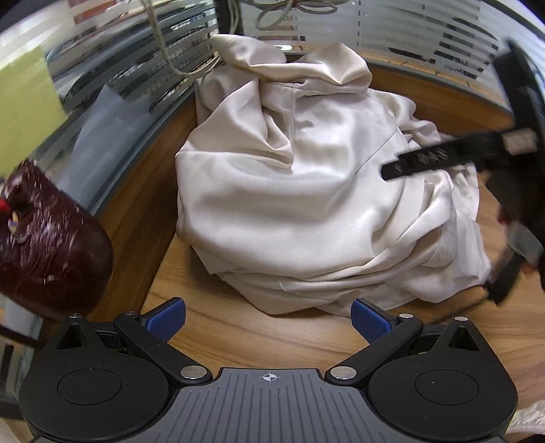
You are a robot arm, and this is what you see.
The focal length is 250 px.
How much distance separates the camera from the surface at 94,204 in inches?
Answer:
9.4
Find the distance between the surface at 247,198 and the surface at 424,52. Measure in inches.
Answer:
17.4
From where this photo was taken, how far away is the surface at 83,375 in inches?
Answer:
1.8
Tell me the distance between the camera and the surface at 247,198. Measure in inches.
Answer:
10.8
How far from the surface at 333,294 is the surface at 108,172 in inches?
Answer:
11.6
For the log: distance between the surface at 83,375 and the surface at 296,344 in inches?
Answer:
9.1
